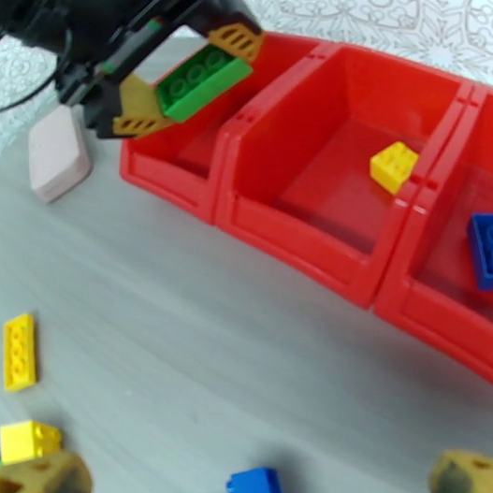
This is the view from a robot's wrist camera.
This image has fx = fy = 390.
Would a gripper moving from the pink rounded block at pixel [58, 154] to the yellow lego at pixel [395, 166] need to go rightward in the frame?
Yes
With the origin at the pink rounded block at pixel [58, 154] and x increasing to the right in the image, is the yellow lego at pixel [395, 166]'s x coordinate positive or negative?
Positive
